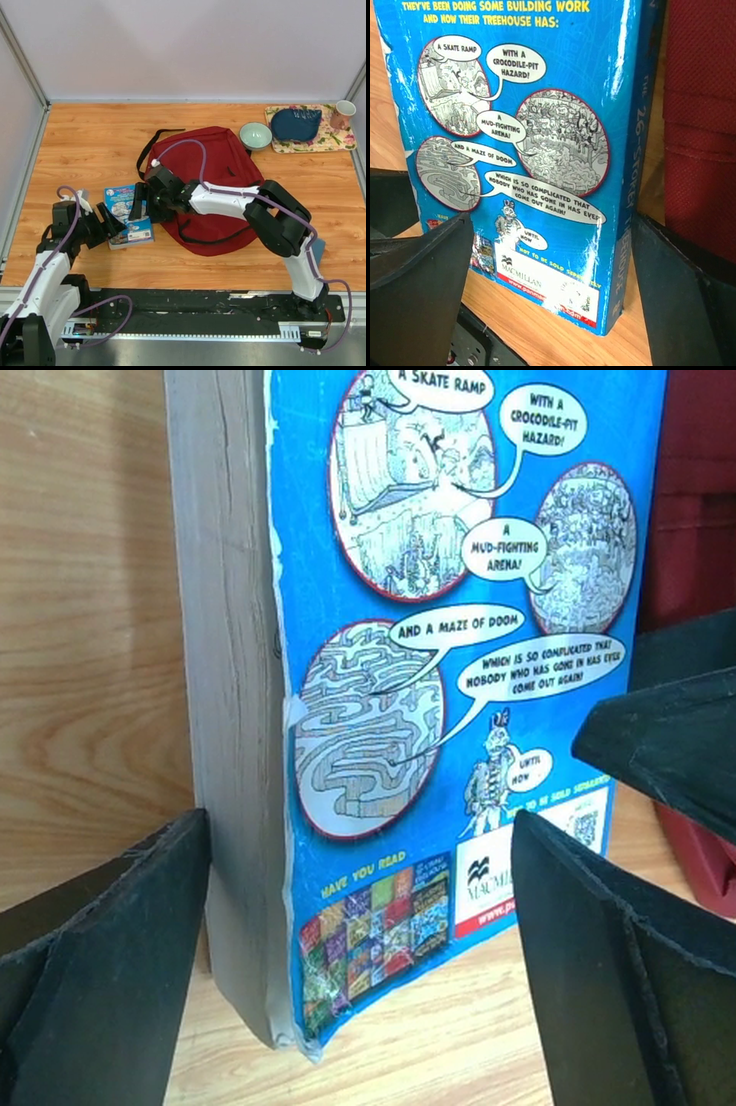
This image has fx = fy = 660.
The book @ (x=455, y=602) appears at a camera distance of 14.4 cm.
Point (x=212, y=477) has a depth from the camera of 12.0 cm.
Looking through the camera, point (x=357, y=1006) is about 15.5 cm away.
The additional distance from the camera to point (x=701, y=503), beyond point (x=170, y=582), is 6.4 cm.
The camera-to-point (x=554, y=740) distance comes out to 17.9 cm.
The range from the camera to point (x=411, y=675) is 14.1 cm.
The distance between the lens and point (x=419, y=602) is 13.7 cm.
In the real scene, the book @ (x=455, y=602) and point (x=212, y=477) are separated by 5.5 cm, point to point.
